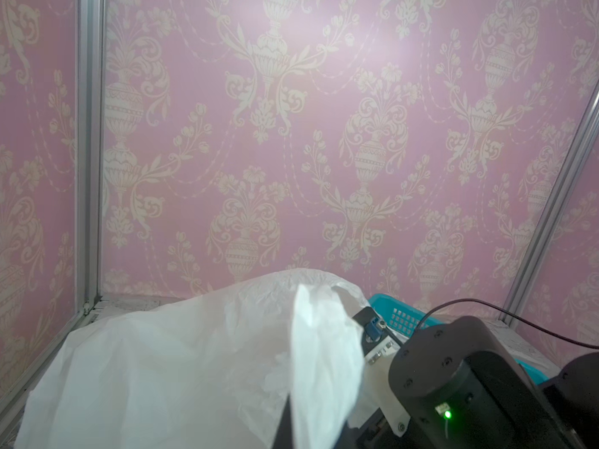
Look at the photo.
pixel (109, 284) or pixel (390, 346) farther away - Pixel (109, 284).
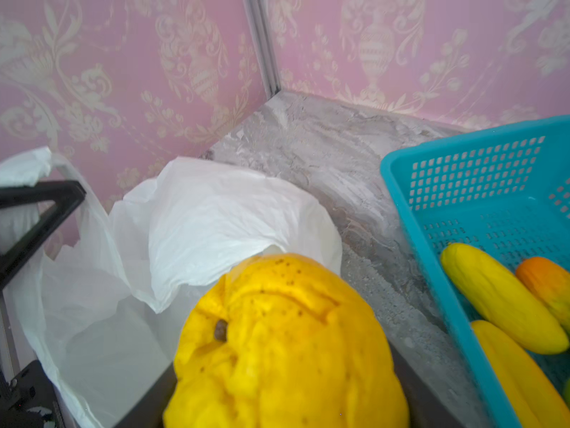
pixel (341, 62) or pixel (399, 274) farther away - Pixel (341, 62).
